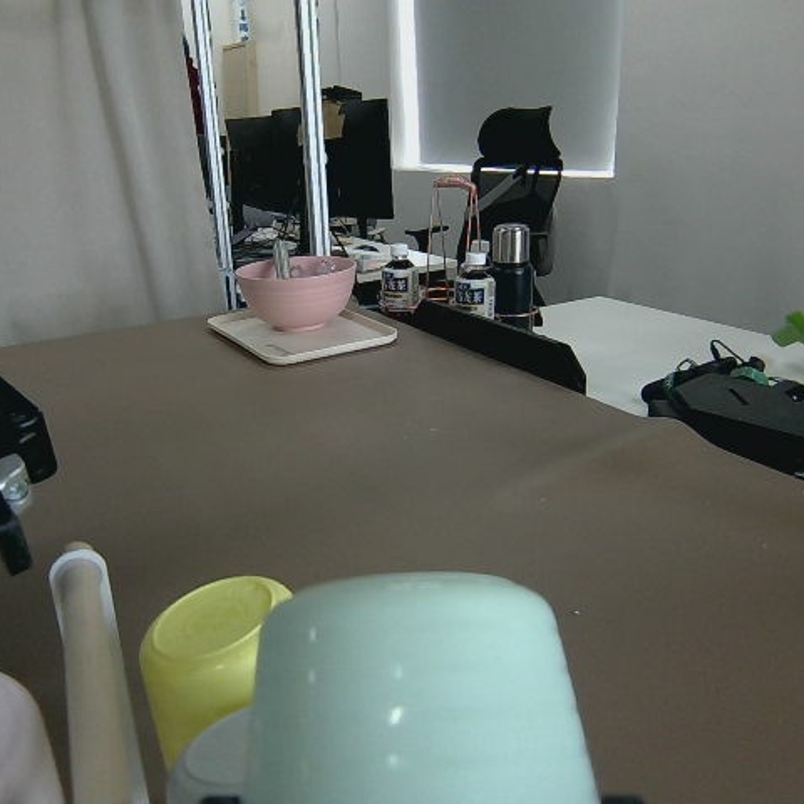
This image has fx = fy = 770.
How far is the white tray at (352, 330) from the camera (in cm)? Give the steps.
True size: about 26.5 cm
Opposite edges: (226, 337), (396, 337)
Size in the image = 396 - 226 = 170 px
Distance from the camera = focal length * true size / size in the image = 770 * 26.5 / 170 = 120.0 cm
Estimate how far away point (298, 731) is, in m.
0.128
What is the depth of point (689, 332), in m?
1.463
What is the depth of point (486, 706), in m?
0.124
